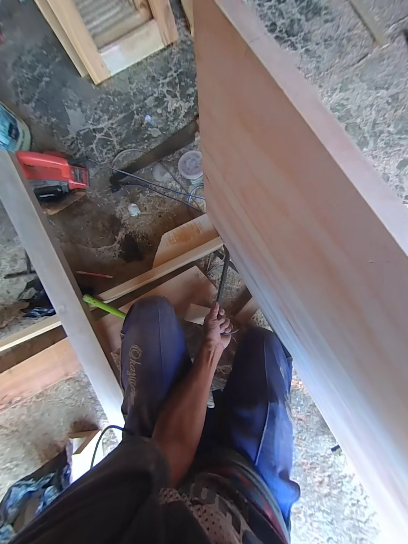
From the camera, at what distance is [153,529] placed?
0.156 metres

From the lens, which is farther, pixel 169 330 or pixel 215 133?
pixel 169 330

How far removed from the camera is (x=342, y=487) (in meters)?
0.592

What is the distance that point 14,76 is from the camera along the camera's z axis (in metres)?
0.816

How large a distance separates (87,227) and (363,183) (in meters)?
0.824

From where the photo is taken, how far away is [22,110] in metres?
0.791

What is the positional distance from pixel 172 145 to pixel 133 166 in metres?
0.178

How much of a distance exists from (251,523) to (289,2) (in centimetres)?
155.5

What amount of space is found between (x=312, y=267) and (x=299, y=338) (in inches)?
9.56

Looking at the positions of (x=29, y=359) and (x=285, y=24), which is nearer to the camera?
(x=29, y=359)

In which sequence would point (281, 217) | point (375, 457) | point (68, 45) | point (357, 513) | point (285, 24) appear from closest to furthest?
point (281, 217) → point (375, 457) → point (357, 513) → point (68, 45) → point (285, 24)

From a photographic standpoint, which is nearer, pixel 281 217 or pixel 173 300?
pixel 281 217

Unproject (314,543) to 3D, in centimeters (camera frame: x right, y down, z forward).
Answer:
(34.6, 85.3, 58.0)

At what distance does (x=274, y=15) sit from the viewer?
0.758 m

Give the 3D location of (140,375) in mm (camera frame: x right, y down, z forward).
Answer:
(-137, 225, 400)

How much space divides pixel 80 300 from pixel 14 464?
0.663 meters

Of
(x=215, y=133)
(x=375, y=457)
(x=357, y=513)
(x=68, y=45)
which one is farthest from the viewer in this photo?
(x=68, y=45)

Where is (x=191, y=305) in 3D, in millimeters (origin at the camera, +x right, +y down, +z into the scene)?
(-41, 110, 604)

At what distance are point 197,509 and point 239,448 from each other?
0.820 ft

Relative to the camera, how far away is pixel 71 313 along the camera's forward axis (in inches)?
22.34

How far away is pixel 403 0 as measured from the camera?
71.0 centimetres

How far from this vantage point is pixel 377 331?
185 millimetres

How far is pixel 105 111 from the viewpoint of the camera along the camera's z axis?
0.762m
